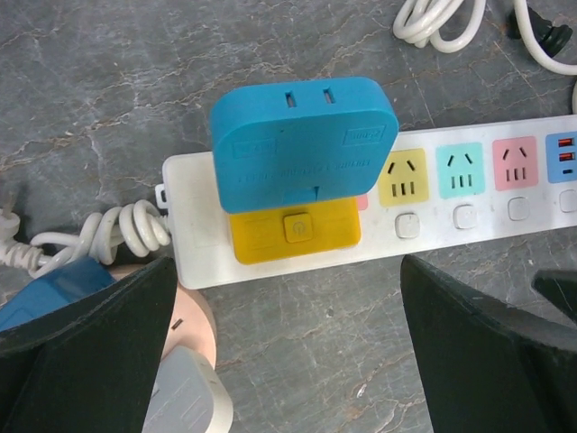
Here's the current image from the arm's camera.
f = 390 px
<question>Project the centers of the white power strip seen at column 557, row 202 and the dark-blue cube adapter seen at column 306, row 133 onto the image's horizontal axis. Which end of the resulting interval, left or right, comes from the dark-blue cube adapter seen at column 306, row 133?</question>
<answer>left</answer>
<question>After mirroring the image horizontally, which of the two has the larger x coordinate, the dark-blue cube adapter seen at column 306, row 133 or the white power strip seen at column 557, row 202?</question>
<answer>the dark-blue cube adapter</answer>
